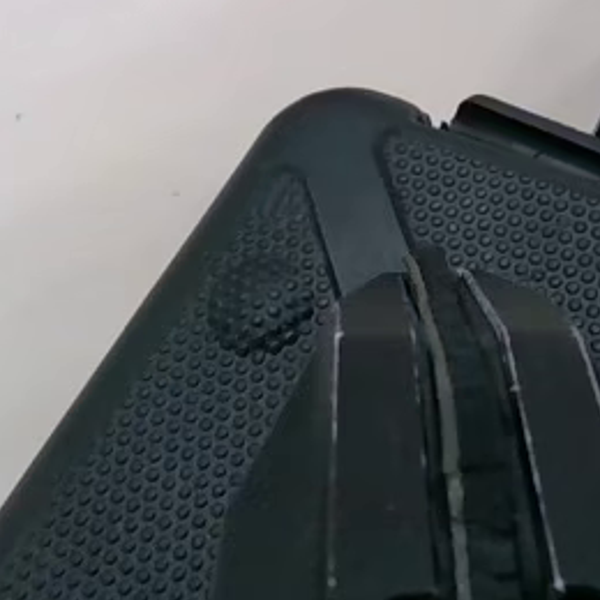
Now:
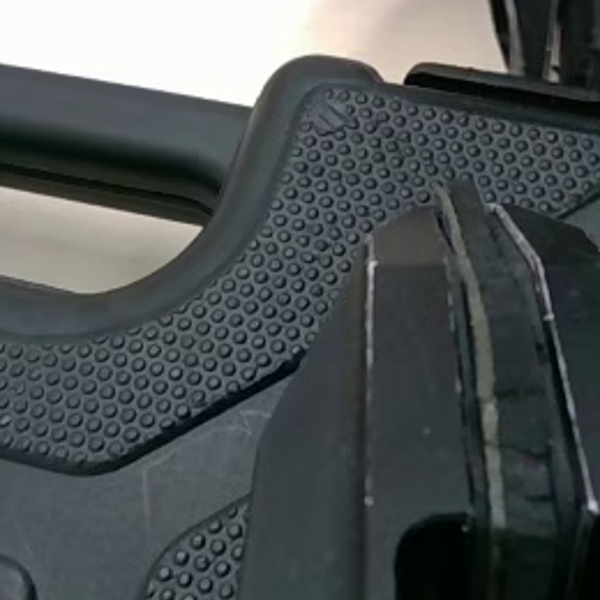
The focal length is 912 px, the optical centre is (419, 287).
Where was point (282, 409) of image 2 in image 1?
on the gripper
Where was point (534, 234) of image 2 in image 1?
on the gripper
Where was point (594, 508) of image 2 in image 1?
on the gripper
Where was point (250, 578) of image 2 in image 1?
on the gripper
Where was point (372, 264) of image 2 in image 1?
on the gripper
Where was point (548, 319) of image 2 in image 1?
on the gripper
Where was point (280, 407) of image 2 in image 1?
on the gripper
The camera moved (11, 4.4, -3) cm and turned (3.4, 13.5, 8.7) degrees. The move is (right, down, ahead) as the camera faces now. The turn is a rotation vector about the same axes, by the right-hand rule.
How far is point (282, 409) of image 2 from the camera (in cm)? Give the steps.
Same point in image 1: it moves with the camera, so can't triangulate
Estimated depth ≈ 7.1 cm
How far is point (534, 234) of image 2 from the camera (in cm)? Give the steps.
Same point in image 1: it moves with the camera, so can't triangulate
Estimated depth ≈ 8.6 cm
